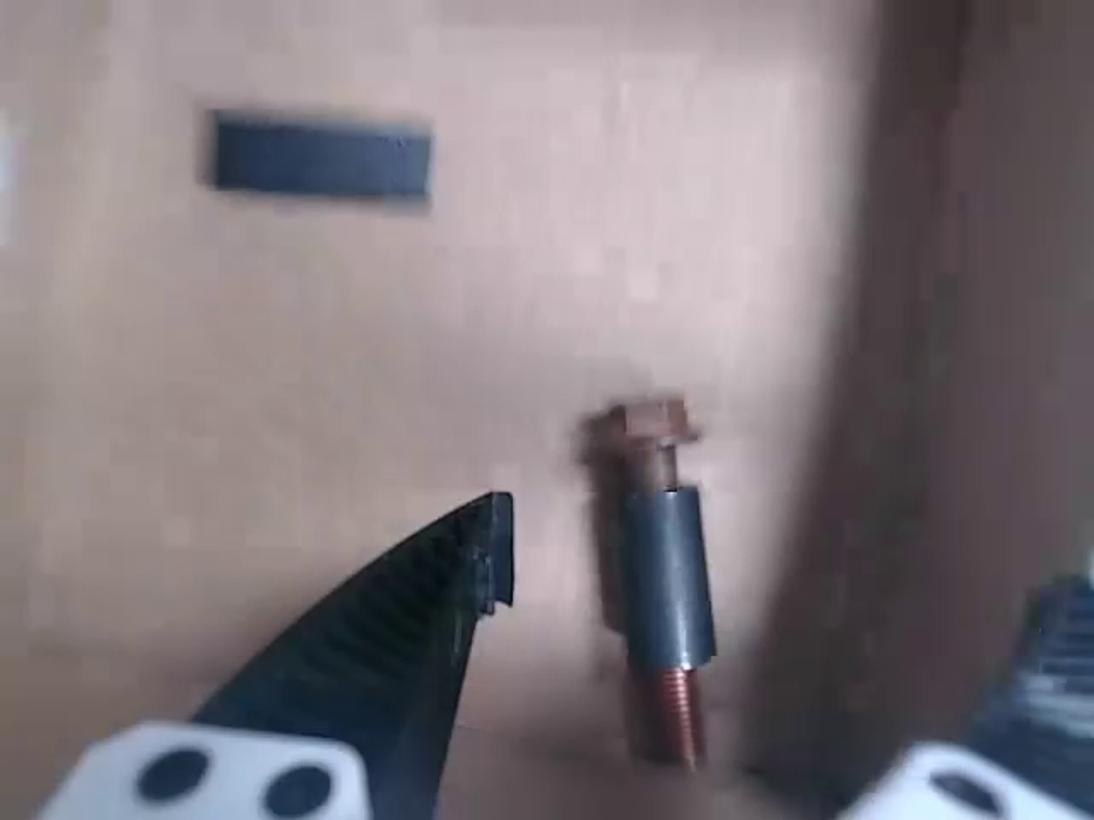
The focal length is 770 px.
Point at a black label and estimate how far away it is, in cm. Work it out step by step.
Pixel: (318, 154)
Edges: (208, 147), (431, 166)
Span in the image = √((431 − 208)² + (166 − 147)²) = 224 px
Real span ≈ 5.0 cm
Depth = focal length × real span ÷ span in the image = 770 × 5.0 ÷ 224 = 17.2 cm
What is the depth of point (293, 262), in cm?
17.3
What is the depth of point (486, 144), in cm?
17.1
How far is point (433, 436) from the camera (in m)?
0.17
